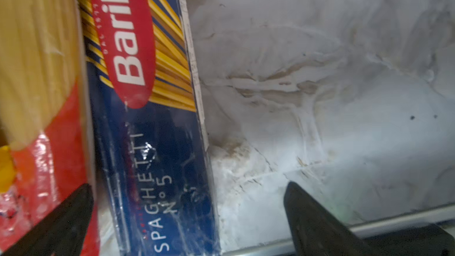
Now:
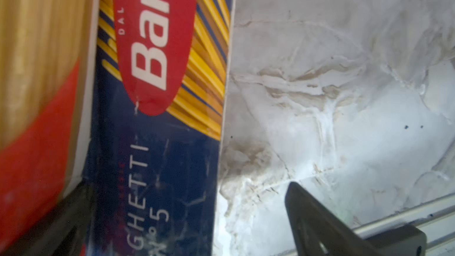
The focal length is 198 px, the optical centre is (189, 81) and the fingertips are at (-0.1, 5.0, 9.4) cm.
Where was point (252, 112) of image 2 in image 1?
[225, 111]
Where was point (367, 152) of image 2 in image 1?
[362, 145]
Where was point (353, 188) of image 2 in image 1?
[350, 182]
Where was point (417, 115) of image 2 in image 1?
[427, 104]
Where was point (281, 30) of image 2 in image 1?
[245, 37]
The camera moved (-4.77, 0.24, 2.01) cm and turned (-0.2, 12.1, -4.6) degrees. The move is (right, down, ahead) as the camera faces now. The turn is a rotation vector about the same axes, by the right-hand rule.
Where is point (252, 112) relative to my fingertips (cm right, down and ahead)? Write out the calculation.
In image 1: (225, 111)
Lens distortion: small
With the camera's turn undone = (225, 111) rotated by (0.2, -12.1, 4.6) degrees = (180, 111)
Parallax in x = 180 - 252 = -72 px
Pixels from centre = 180 - 189 = -9 px
Depth = (focal length * move right - pixels from centre * move ahead) / parallax = (198 * (-4.77) - (-9) * 2.01) / (-72) = (-944.46 - (-18.09)) / (-72) = -926.37 / (-72) = 12.9 cm
Right of the camera = (x - centre x) * depth / focal length = (252 - 189) * 12.9 / 198 = 4.1 cm
Down from the camera = (y - centre y) * depth / focal length = (112 - 81) * 12.9 / 198 = 2.0 cm
From the fingertips = (right, down, depth) - fingertips = (4.1, 2.0, 12.9) - (-0.1, 5.0, 9.4) = (4.2, -3.0, 3.5) cm
Between the fingers? no
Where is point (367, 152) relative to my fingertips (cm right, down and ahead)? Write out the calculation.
In image 1: (362, 145)
Lens distortion: small
With the camera's turn undone = (362, 145) rotated by (0.2, -12.1, 4.6) degrees = (294, 146)
Parallax in x = 294 - 367 = -73 px
Pixels from centre = 294 - 189 = 105 px
Depth = (focal length * move right - pixels from centre * move ahead) / parallax = (198 * (-4.77) - 105 * 2.01) / (-73) = (-944.46 - 211.05) / (-73) = -1155.51 / (-73) = 15.8 cm
Right of the camera ~ 14.3 cm
Down from the camera ~ 5.4 cm
From the fingertips = (right, down, depth) - fingertips = (14.3, 5.4, 15.8) - (-0.1, 5.0, 9.4) = (14.4, 0.4, 6.4) cm
Between the fingers? no
